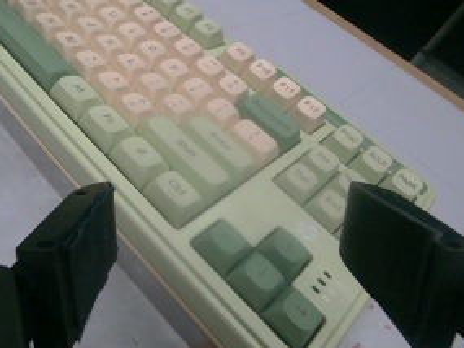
Operator: So which is further, the keyboard at (157, 106) or the Ctrl key at (171, 194)? Tell me briefly.
Robot: The keyboard is the farther one.
Operator: Ignore everything else; how wide is the Ctrl key at (171, 194), in centimeters? Tell me briefly.
Robot: Around 2.2 cm, I'd say.
